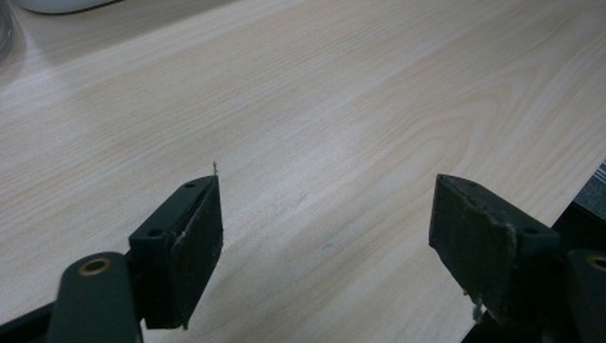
Depth to the surface at [338, 122], please. Report lengths in cm.
=> 16.1
is the surface at [89, 66] further away than 30 centimeters from cam
Write 1 for yes and 0 for no.
=> 0
Which would the camera see as farther away: the surface at [439, 242] or the surface at [127, 40]?
=> surface at [127, 40]
how far away is the surface at [400, 212] from the camera in this shot
Report lengths in cm.
=> 14.0
checking depth order, the surface at [165, 317] or the surface at [16, 187] nearer the camera?
=> surface at [165, 317]
